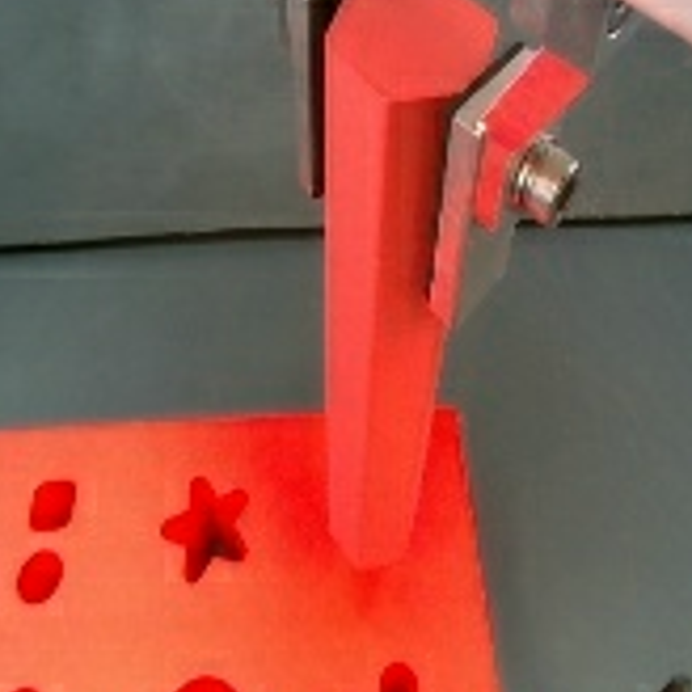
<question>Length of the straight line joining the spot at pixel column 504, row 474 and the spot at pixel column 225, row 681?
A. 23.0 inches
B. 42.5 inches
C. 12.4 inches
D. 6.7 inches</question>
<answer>D.</answer>
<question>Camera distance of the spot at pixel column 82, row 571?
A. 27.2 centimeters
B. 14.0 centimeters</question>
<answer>A.</answer>
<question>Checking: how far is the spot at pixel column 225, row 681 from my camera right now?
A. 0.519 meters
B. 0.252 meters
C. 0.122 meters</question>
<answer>B.</answer>
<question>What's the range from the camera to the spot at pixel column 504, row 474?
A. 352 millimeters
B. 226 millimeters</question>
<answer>A.</answer>
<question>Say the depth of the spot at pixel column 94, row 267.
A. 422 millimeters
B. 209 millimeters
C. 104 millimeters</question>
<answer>A.</answer>
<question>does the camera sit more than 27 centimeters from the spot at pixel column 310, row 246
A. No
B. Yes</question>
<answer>B.</answer>
